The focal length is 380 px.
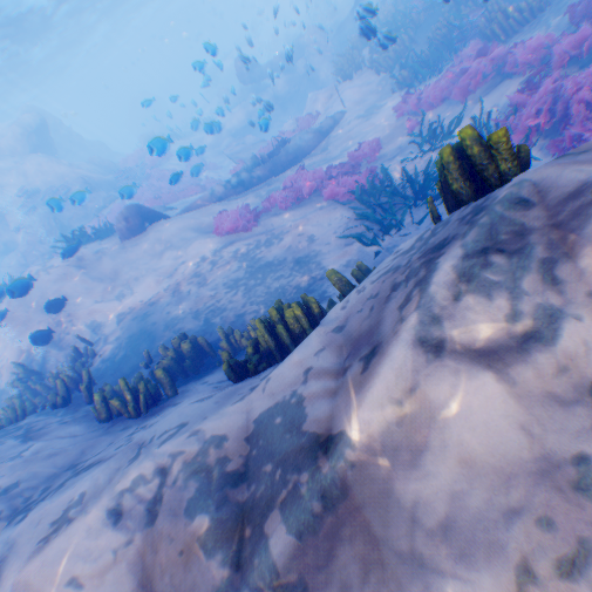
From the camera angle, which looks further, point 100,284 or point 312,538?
point 100,284

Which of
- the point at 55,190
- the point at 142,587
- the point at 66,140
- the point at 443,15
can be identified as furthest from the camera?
the point at 66,140

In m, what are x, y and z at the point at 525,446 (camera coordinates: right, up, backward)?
(1.01, -0.66, -1.63)

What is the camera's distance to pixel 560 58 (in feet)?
26.9

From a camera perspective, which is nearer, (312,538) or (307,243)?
(312,538)

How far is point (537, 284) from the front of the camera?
180 cm

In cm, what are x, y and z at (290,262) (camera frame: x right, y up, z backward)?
(-15, 84, -951)

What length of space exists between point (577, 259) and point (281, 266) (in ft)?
25.8

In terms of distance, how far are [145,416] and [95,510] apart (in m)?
2.97

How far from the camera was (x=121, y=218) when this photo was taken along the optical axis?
12.7m

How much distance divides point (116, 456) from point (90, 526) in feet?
2.52

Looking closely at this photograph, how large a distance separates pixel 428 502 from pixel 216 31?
7383 cm

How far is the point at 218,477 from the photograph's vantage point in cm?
250

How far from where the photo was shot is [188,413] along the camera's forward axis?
11.4ft

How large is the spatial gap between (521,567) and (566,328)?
104cm

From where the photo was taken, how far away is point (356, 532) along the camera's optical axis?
1.79 metres

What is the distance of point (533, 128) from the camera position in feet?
26.5

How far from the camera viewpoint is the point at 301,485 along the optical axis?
6.60ft

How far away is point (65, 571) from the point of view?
2.47 meters

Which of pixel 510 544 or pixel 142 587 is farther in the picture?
pixel 142 587

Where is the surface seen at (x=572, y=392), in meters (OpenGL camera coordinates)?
(1.19, -0.42, -1.61)

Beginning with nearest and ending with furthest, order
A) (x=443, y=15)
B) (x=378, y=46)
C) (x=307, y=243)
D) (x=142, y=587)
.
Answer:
(x=142, y=587), (x=307, y=243), (x=378, y=46), (x=443, y=15)

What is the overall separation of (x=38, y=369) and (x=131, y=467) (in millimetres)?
9686
